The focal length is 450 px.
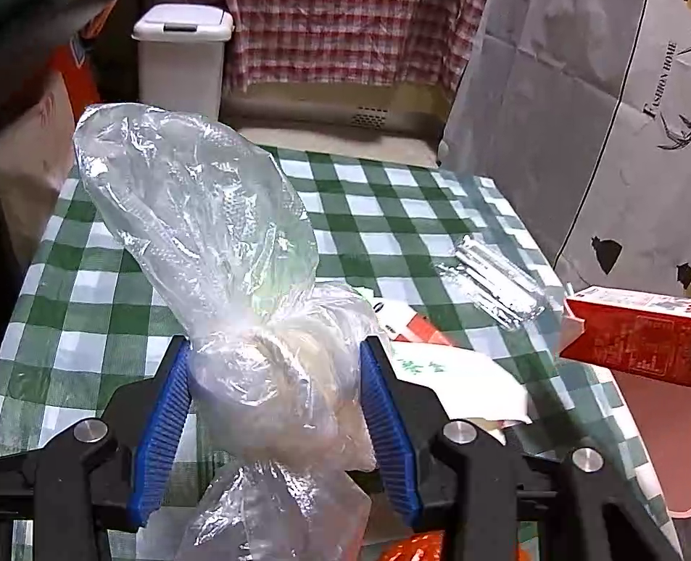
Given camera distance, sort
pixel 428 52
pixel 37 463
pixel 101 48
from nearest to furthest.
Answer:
pixel 37 463 < pixel 101 48 < pixel 428 52

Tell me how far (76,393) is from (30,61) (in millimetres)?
262

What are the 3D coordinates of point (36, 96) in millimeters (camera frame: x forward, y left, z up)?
(395, 355, 210)

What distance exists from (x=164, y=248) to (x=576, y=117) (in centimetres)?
79.2

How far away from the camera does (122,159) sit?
111 mm

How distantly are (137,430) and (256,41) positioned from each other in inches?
41.27

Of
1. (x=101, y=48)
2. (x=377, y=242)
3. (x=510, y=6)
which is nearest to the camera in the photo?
(x=377, y=242)

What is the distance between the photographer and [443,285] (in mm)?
376

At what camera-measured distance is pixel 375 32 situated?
984 millimetres

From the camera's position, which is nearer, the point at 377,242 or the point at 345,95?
the point at 377,242

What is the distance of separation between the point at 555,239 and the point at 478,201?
1.210ft

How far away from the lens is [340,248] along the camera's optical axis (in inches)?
14.91

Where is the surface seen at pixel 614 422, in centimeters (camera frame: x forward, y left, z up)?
(30.4, -22.3, -12.0)

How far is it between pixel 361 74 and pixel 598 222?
688 mm

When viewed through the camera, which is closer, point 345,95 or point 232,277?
point 232,277

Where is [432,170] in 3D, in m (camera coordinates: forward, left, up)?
(0.525, -0.108, 0.131)

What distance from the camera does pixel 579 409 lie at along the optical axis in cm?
30.8

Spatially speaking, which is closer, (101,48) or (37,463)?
(37,463)

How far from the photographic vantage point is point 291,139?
3.748 ft

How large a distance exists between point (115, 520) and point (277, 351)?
58mm

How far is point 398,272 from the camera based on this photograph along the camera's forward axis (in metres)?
0.375

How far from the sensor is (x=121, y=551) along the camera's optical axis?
17.3cm

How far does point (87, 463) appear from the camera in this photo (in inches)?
2.53
